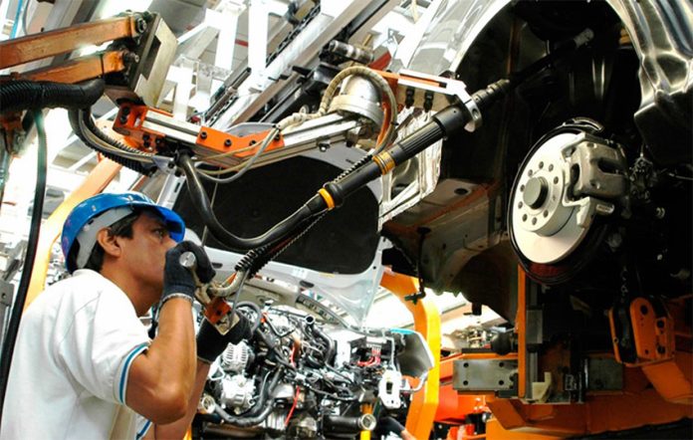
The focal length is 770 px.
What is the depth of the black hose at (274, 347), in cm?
560.9
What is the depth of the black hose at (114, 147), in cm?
253.3
